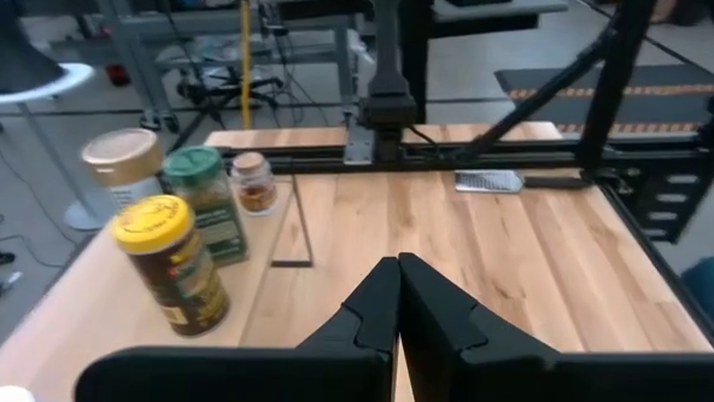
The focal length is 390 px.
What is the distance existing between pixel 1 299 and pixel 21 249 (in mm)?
316

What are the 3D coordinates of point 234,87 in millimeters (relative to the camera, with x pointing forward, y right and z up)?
(2799, -869, 806)

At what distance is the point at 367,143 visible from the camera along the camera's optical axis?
783 millimetres

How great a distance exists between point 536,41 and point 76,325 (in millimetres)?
4200

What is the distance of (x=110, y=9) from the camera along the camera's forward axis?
2.173m

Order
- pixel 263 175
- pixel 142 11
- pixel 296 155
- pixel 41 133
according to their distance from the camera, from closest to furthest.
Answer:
pixel 263 175
pixel 296 155
pixel 41 133
pixel 142 11

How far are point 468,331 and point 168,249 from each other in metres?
0.243

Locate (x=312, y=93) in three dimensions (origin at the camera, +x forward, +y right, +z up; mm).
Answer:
(2878, -321, 786)

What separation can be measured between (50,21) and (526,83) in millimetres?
3669

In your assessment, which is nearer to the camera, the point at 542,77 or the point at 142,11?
the point at 142,11

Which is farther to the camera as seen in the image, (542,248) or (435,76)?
(435,76)

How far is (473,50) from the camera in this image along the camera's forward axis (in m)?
3.594

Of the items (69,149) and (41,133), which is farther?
(69,149)

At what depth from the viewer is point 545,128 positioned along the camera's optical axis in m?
0.827

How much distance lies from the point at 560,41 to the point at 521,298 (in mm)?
3934

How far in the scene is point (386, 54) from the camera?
0.540m

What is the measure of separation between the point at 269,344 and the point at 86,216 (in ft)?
6.230

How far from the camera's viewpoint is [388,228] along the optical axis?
615mm

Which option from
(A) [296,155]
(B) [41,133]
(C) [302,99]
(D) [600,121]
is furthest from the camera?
(C) [302,99]

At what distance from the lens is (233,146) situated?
84.9cm

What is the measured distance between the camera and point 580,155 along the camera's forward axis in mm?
699

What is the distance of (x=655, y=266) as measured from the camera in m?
0.519

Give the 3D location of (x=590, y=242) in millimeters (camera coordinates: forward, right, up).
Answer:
(562, 343, -60)
